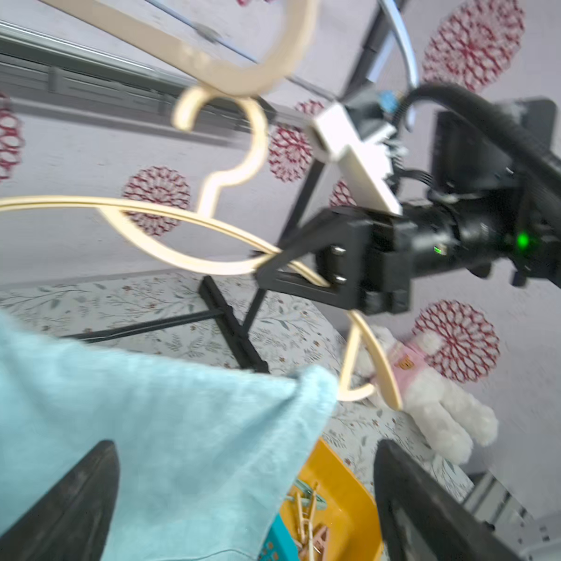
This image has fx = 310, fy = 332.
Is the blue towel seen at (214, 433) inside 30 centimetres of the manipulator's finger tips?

Yes

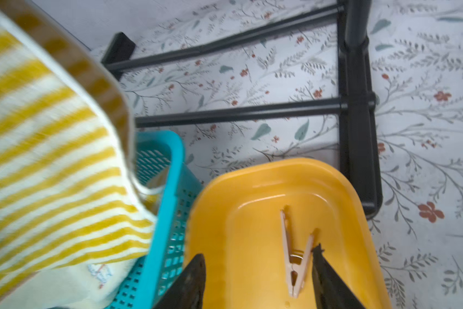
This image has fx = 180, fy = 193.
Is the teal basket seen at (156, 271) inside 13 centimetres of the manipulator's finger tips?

Yes

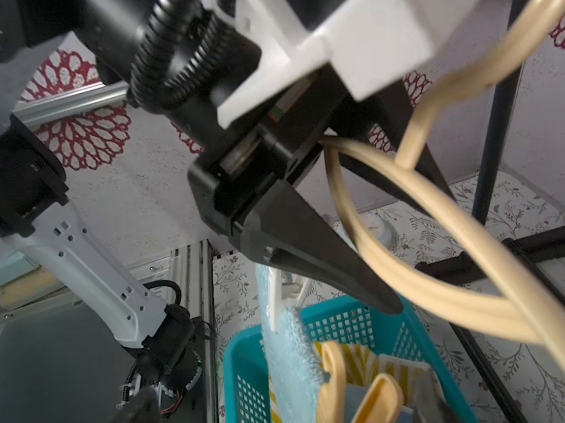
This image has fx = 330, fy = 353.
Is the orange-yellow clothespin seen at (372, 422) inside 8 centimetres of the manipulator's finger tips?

Yes

